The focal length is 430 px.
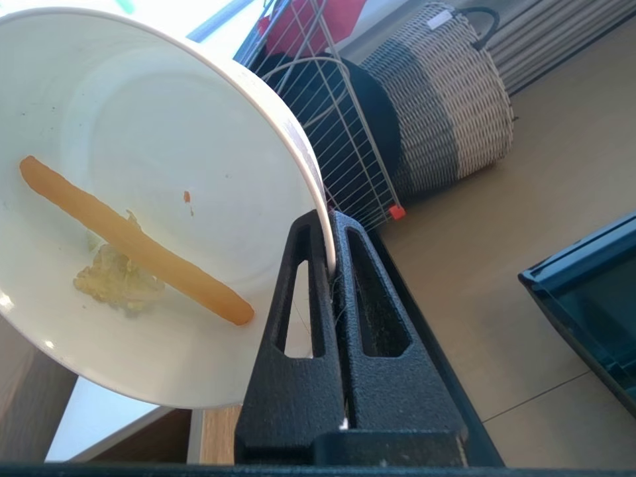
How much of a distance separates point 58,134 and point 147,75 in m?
0.038

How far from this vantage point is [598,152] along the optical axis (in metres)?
0.932

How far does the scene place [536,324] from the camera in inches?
29.62

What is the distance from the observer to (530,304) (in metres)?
0.782

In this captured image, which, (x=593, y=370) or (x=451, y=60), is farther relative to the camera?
(x=451, y=60)

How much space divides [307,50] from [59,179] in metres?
0.760

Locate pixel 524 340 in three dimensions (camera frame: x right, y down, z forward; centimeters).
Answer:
(35.3, 17.5, 74.9)

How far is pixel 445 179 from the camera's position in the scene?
105.6 centimetres

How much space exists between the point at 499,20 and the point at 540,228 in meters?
0.548

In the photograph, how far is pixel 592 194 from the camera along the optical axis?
86.9 centimetres

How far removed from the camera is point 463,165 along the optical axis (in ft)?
3.380

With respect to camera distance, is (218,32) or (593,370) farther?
(218,32)

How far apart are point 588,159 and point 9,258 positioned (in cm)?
106.4

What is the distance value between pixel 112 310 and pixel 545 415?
694 mm

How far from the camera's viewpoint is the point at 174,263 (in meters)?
0.146

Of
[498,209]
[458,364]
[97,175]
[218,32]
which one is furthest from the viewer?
[218,32]

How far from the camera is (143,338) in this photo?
15.4 cm

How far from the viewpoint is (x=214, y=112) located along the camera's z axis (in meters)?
0.136

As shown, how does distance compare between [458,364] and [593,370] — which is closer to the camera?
[593,370]

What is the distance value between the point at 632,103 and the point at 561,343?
0.613 meters

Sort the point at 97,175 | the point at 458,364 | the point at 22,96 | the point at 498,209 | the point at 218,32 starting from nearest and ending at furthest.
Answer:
the point at 22,96
the point at 97,175
the point at 458,364
the point at 498,209
the point at 218,32

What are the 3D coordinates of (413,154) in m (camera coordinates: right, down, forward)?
(0.215, -0.192, 0.980)

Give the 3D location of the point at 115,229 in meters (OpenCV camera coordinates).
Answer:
(-0.070, -0.003, 0.142)
